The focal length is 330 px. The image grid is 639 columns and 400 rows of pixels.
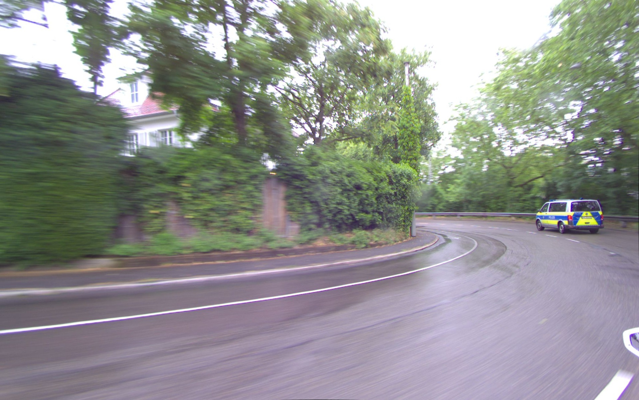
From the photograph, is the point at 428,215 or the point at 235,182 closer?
the point at 235,182

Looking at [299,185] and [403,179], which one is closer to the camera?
[299,185]

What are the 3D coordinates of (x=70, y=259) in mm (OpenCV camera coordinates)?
(-5410, 1177, 7046)

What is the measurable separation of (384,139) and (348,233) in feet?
38.3

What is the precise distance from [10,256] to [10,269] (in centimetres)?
27

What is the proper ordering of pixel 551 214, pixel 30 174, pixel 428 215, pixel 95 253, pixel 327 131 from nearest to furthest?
pixel 30 174
pixel 95 253
pixel 327 131
pixel 551 214
pixel 428 215

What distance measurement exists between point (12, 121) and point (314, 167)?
7.39 metres

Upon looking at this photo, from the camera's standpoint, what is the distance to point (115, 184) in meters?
8.34

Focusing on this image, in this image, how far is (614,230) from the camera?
725 inches

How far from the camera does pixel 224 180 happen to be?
367 inches

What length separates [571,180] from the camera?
1015 inches

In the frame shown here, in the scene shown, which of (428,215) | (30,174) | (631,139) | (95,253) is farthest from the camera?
(428,215)

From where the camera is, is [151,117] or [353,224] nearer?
[353,224]

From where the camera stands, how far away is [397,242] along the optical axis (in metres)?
14.4

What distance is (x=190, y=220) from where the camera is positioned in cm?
892

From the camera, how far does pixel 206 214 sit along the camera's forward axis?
9077 millimetres

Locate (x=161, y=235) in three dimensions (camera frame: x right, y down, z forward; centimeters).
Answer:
(-408, 82, 832)

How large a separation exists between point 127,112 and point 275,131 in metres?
4.09

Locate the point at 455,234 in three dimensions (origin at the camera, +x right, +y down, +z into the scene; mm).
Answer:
(8148, 1886, 20025)

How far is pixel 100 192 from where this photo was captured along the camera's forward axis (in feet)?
23.5

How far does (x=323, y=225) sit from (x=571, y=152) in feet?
92.7

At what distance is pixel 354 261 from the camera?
9.76 metres

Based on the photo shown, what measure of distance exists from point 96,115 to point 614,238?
65.7ft
